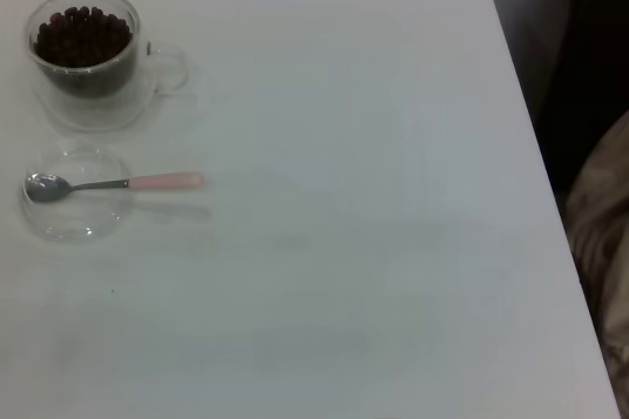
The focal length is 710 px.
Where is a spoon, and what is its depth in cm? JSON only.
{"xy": [44, 188], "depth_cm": 55.7}
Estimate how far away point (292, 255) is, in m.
0.532
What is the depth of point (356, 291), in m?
0.518
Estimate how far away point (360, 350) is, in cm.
49.6
